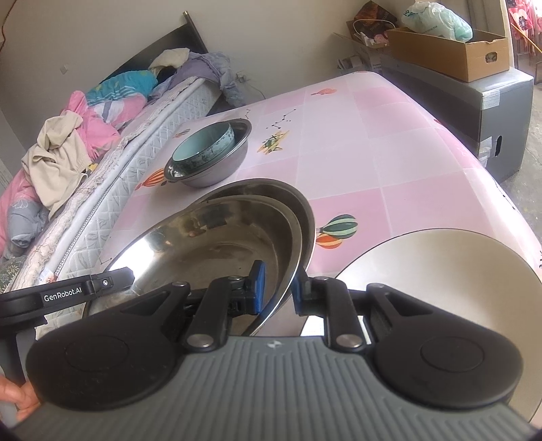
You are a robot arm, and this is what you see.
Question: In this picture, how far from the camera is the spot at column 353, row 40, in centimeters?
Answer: Its depth is about 133.0 cm.

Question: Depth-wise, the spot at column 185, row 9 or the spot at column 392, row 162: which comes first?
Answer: That's the spot at column 392, row 162.

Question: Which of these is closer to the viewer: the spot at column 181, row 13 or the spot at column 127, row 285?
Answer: The spot at column 127, row 285, by the look of it.

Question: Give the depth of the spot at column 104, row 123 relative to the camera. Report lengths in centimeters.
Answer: It's about 95.3 cm away.

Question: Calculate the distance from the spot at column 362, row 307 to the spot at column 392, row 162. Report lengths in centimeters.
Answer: They're about 24.6 cm apart.

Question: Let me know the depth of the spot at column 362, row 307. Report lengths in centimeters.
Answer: Close to 8.2 cm.

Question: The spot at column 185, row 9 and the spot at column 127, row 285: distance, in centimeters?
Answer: I get 199.3 cm.

